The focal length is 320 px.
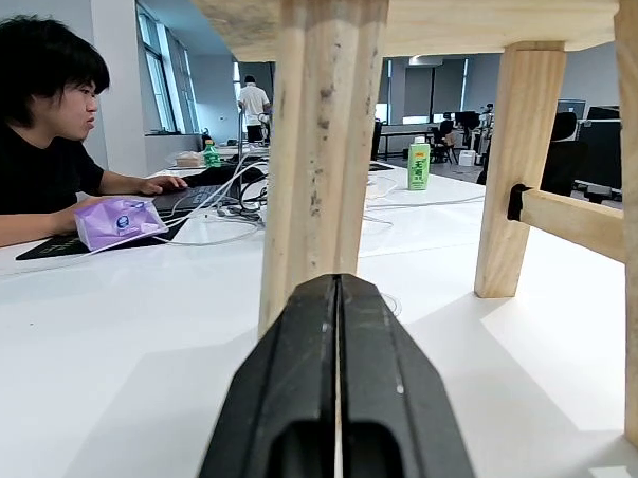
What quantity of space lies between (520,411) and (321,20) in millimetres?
229

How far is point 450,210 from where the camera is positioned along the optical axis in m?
0.661

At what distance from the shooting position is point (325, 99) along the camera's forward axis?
11.9 centimetres

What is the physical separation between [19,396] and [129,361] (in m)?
0.071

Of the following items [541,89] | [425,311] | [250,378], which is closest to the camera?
[250,378]

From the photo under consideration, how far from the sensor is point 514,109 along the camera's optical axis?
0.237m

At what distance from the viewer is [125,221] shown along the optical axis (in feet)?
1.892

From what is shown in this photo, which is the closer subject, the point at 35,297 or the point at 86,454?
the point at 86,454

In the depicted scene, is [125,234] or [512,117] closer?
[512,117]

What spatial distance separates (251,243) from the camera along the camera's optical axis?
542 millimetres

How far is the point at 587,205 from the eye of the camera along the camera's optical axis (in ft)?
0.648

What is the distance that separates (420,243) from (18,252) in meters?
0.691

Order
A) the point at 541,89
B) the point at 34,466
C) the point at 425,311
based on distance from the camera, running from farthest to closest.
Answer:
the point at 425,311 > the point at 541,89 > the point at 34,466

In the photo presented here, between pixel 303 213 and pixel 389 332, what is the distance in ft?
0.236

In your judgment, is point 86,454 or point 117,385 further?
point 117,385

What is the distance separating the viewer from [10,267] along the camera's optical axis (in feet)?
1.660

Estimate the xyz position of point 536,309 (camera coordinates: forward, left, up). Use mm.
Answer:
(292, -207, -67)

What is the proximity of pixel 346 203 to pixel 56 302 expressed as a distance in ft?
1.327

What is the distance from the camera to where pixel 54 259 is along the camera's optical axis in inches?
20.74

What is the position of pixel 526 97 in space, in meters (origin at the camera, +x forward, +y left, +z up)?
(0.233, -0.150, 0.102)

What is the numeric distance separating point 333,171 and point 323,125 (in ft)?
0.055

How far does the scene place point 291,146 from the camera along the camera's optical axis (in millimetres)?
125

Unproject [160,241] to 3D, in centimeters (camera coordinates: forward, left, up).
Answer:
(58.4, 28.2, -0.6)
